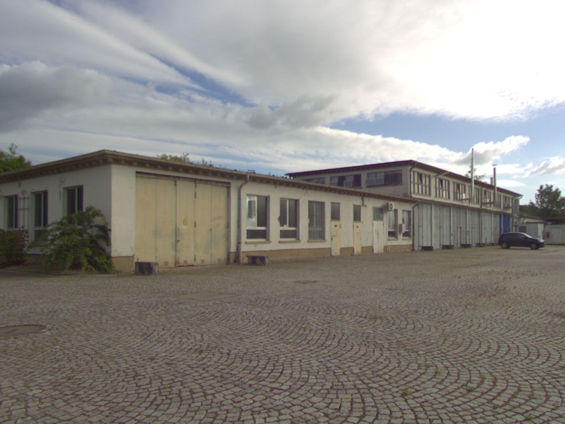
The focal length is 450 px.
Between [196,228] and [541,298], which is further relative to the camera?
[196,228]

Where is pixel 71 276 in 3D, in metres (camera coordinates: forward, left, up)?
(15.74, 7.03, -2.10)

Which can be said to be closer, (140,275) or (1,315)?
(1,315)

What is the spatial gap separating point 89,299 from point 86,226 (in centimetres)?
716

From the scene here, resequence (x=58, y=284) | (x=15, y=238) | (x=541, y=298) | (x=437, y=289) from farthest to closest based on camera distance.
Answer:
(x=15, y=238) → (x=58, y=284) → (x=437, y=289) → (x=541, y=298)

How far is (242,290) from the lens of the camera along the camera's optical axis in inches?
455

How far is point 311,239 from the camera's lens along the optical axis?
2604cm

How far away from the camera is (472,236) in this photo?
5017cm

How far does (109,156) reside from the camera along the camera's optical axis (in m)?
16.3

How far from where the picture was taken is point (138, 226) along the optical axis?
17.7 meters

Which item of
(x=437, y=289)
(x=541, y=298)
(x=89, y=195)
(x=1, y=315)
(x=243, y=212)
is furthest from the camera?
(x=243, y=212)

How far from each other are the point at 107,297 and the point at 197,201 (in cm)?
986

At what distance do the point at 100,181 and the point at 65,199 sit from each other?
3.01 meters

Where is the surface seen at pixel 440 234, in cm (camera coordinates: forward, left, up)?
(4255, -1518, -205)

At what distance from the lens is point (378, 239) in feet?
105

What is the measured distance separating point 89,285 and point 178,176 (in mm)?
6893

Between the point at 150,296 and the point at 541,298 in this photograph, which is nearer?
the point at 541,298

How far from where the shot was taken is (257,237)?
893 inches

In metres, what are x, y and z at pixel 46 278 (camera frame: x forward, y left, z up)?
(15.19, 7.58, -2.10)

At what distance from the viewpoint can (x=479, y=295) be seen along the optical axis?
33.1 ft

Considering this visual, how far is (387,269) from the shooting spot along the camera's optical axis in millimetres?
19058

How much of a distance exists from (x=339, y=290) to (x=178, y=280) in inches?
228

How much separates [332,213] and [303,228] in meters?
4.57
